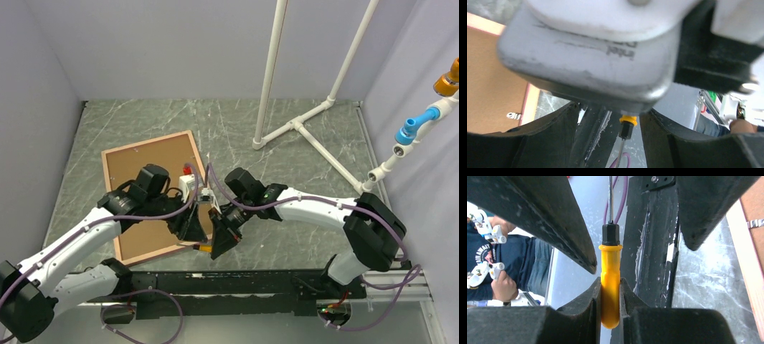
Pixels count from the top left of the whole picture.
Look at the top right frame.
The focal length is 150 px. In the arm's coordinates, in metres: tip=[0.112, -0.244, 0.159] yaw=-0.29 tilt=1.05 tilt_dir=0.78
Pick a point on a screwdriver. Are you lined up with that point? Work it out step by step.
Screwdriver: pixel (626, 127)
Spot straight below the gripper: (558, 93)
Offset right in the picture ≈ 0.017 m
Offset up in the picture ≈ -0.027 m
Picture right, in the arm's axes = (cos(yaw), sin(yaw)) = (cos(-0.29), sin(-0.29)) = (0.958, -0.286)
Picture up, in the arm's axes = (-sin(yaw), cos(yaw)) = (0.286, 0.958)
Move = offset right · picture right + offset up · picture up = 0.017 · (0.958, -0.286) + (-0.027) · (0.286, 0.958) = (0.009, -0.031) m
Target = tip + move = (0.112, -0.244) + (0.009, -0.031) = (0.121, -0.275) m
Distance to move = √(0.009² + (-0.031)²) = 0.032 m
Lined up (within 0.02 m)? 0.032 ≥ 0.02, so no
